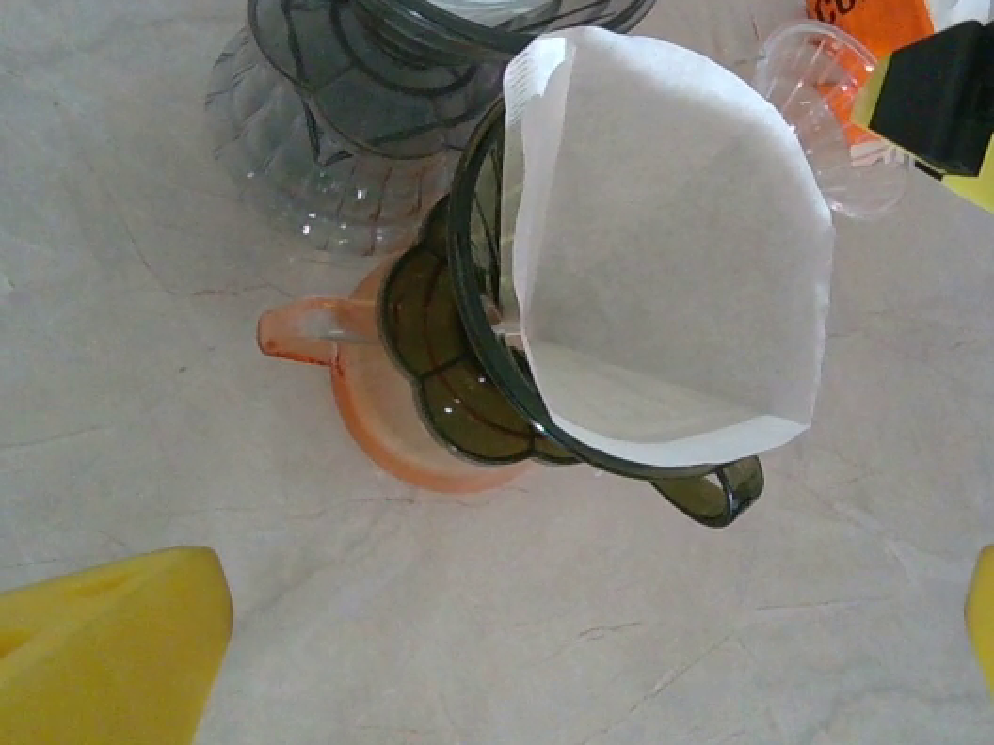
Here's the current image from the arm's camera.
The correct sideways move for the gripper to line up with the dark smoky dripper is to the left.
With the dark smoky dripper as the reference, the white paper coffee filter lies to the right in the picture.
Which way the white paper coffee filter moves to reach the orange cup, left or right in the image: left.
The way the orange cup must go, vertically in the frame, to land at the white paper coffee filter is up.
